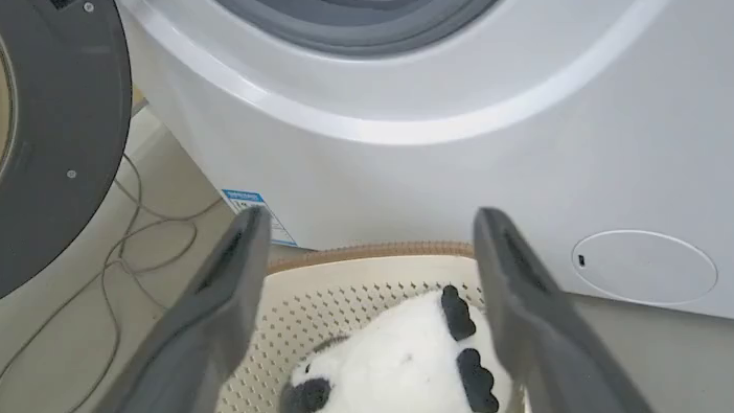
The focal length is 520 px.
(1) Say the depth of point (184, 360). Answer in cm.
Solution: approx. 7.5 centimetres
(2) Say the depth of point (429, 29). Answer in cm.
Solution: approx. 37.8 centimetres
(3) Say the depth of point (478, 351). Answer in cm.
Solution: approx. 42.6 centimetres
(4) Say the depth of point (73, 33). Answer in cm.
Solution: approx. 42.7 centimetres
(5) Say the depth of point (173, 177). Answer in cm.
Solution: approx. 106.3 centimetres
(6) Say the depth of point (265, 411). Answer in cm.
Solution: approx. 53.7 centimetres
